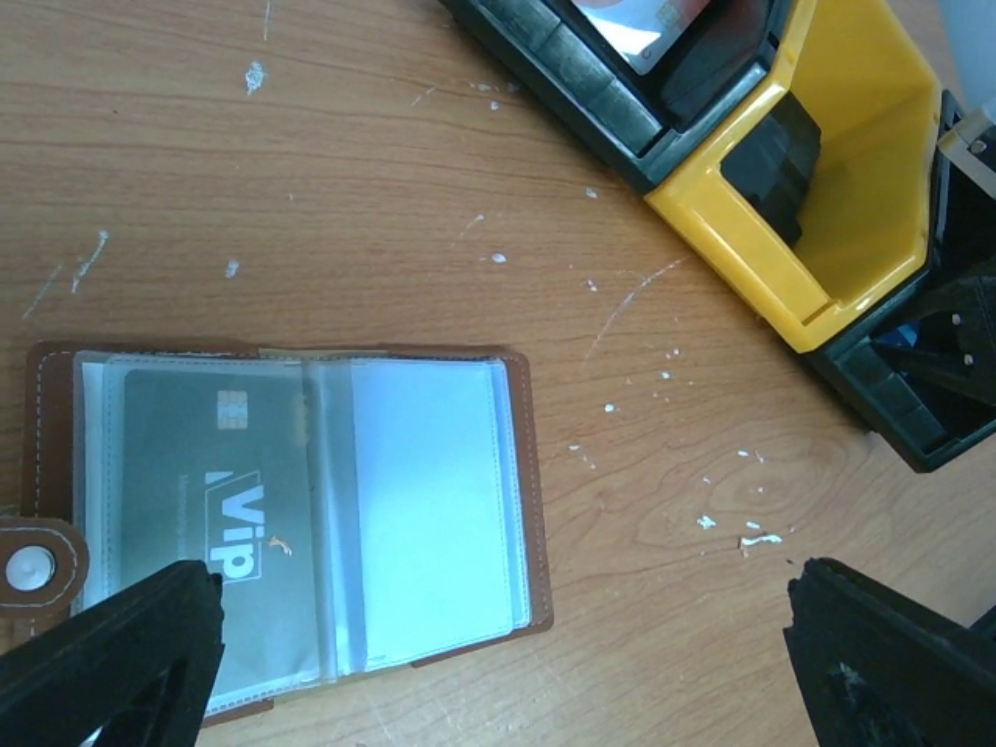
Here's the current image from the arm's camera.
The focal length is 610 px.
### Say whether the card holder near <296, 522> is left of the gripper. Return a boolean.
True

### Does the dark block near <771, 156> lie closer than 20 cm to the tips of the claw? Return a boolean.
False

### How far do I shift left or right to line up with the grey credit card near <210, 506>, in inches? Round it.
Left: 3 in

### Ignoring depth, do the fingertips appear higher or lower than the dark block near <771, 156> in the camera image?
Lower

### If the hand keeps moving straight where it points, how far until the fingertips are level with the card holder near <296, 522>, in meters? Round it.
0.07 m

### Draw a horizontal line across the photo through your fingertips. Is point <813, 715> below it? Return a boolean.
True

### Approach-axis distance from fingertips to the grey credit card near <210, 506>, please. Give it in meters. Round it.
0.06 m

